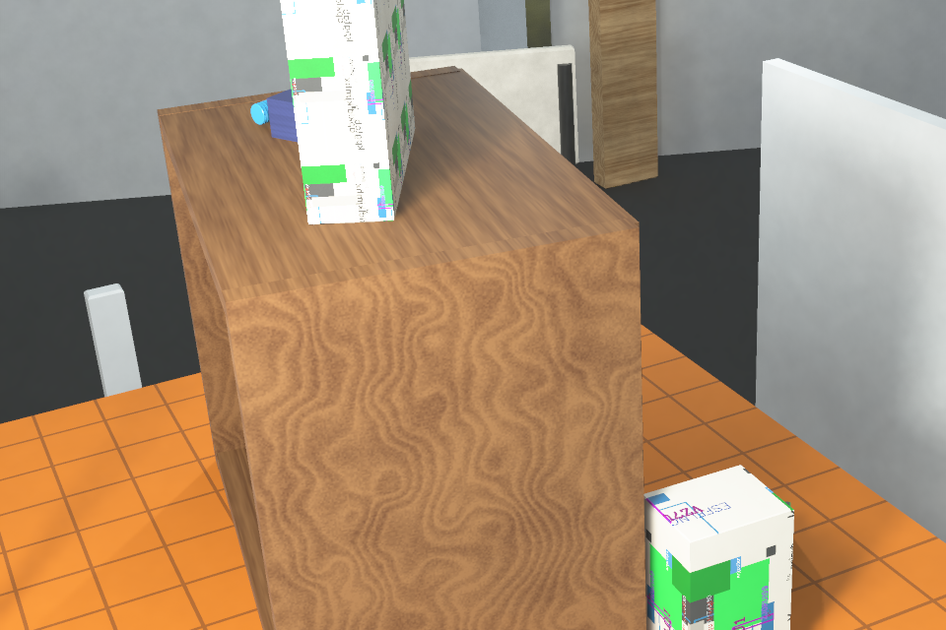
### Compare the depth of the surface at (484, 372) and the surface at (219, 148). Which is farther?
the surface at (219, 148)

### Estimate the camera's range to the surface at (591, 229). Round it. Write numbers in words.
eighty-two centimetres

### Of the surface at (740, 543) and the surface at (907, 100), which sits deeper in the scene?
the surface at (907, 100)

### Is the surface at (527, 298) nearer to the point the photo was taken from than the surface at (57, 127)? Yes or no?
yes

### Between the surface at (740, 543) and the surface at (907, 100), how far is it? Round it. Write numbers in words.
three hundred ninety-five centimetres

